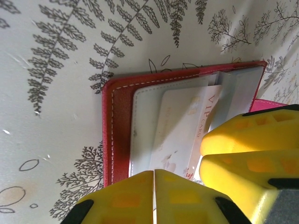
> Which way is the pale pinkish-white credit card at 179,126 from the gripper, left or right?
Right, as far as I can tell.
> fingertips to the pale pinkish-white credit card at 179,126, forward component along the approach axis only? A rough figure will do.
1 inch forward.
